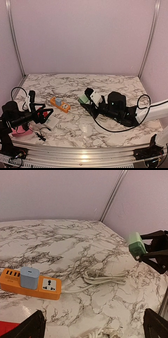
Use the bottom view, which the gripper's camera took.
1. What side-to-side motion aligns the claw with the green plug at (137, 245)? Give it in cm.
Probably 8.1 cm right.
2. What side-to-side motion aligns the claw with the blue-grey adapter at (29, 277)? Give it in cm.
Probably 13.2 cm left.
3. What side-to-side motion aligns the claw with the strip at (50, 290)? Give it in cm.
Probably 10.2 cm left.
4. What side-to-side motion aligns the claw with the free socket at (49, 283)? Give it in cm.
Probably 11.0 cm left.
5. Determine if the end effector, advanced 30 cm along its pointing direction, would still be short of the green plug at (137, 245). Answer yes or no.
no
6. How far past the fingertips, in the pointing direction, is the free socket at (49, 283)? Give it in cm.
It's 15.9 cm.
